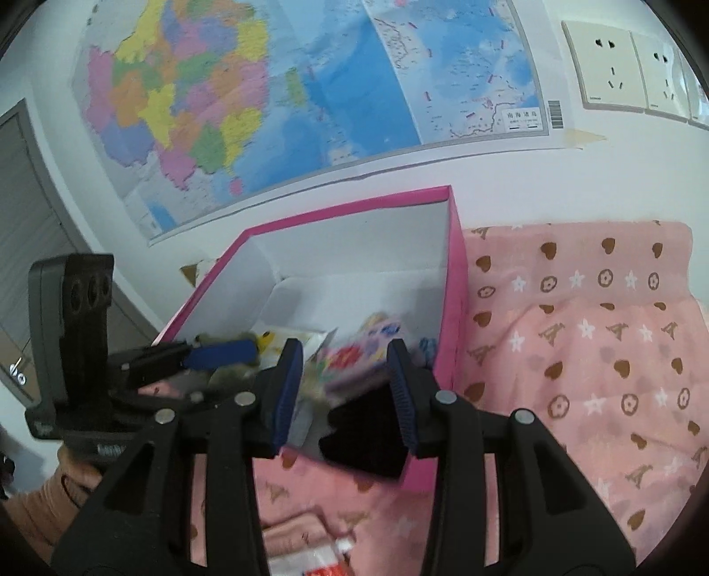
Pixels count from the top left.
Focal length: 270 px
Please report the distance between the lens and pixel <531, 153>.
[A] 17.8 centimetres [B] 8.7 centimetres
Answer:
[A]
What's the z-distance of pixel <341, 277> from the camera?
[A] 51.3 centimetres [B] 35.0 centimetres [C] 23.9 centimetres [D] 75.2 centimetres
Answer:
[B]
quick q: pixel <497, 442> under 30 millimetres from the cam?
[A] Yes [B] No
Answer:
[B]
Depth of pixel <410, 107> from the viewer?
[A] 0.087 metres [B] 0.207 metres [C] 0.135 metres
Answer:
[B]
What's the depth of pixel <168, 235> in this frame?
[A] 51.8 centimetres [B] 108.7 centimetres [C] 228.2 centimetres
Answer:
[A]
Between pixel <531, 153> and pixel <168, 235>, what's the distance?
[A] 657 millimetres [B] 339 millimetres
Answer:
[A]
